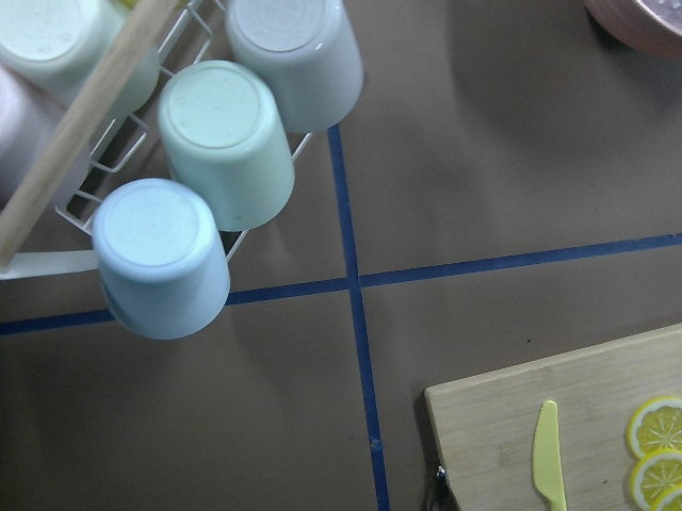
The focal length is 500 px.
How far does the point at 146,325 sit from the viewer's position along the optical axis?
0.896 ft

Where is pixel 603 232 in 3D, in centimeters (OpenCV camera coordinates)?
(21.1, -2.1, 39.8)

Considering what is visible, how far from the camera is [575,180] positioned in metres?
0.395

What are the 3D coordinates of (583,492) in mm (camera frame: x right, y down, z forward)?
(191, 185, 390)

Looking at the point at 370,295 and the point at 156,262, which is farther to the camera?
the point at 370,295

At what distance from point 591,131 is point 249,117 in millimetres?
292

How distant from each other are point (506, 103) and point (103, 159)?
31.6 centimetres

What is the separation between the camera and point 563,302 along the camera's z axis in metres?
0.399

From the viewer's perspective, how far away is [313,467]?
15.61 inches

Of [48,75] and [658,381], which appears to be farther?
[658,381]

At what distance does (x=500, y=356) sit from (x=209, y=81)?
29.9 cm

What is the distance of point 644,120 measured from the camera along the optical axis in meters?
0.395

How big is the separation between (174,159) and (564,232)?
0.999ft

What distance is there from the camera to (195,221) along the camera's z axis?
0.791 feet

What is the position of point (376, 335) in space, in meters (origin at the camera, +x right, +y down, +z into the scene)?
(0.028, 0.062, 0.395)

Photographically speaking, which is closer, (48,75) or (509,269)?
(48,75)

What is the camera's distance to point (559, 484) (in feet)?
1.273

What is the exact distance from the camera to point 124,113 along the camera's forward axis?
0.308 m

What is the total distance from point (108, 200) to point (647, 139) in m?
0.396

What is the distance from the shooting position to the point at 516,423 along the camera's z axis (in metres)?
0.386

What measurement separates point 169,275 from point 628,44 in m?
0.355
